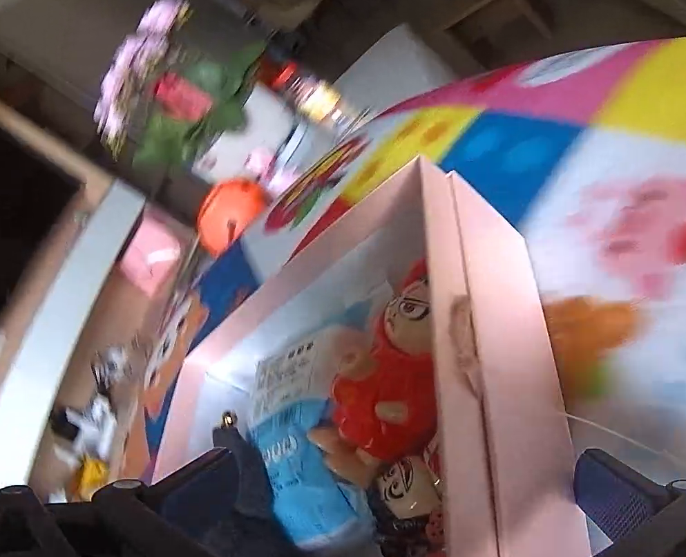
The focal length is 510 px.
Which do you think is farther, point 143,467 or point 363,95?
point 363,95

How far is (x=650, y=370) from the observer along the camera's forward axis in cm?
13.0

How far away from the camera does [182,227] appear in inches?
101.13

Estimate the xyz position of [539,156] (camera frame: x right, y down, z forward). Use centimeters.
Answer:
(9.1, -6.0, 22.6)

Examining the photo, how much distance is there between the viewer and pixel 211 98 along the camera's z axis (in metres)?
1.11

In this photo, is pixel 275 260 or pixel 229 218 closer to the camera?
pixel 275 260

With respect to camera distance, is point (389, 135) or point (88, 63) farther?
point (88, 63)

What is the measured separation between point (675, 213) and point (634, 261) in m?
0.02

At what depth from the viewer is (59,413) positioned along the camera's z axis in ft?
6.20

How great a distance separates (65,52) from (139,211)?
160.2 centimetres

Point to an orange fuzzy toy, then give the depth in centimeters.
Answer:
(592,325), 15.6 centimeters

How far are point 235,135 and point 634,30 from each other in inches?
40.72

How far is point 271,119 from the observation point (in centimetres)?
112.4

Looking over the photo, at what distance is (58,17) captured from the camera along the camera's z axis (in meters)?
3.05

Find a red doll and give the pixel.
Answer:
(391,388)

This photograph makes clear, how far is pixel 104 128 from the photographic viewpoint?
1.16 meters

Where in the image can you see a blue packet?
(301, 472)

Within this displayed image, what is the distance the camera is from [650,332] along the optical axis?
0.448 ft

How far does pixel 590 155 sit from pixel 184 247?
249.9 cm

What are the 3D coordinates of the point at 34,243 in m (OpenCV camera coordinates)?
(-1.414, -0.191, 2.039)
